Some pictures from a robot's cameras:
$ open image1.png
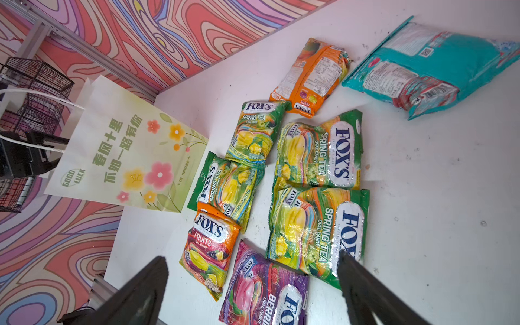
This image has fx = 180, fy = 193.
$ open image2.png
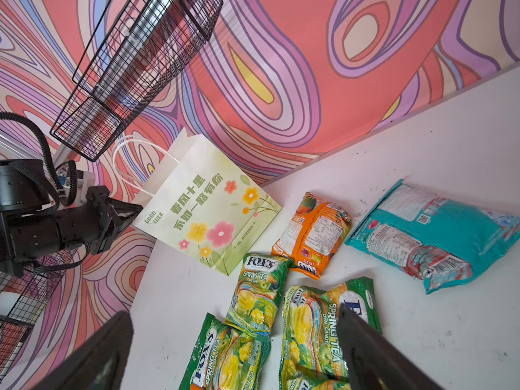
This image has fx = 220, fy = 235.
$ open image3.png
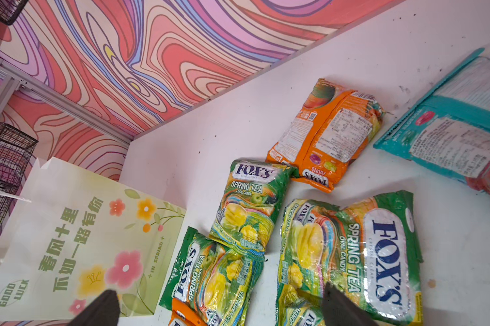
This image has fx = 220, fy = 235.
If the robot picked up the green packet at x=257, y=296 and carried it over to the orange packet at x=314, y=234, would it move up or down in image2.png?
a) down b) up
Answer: b
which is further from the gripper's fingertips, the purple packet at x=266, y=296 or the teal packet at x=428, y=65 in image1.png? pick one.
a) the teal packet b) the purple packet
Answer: a
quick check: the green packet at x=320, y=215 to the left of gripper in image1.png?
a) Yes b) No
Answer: b
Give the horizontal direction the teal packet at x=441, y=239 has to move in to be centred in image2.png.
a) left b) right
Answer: a
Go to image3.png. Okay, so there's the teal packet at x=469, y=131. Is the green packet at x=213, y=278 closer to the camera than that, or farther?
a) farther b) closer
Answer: a
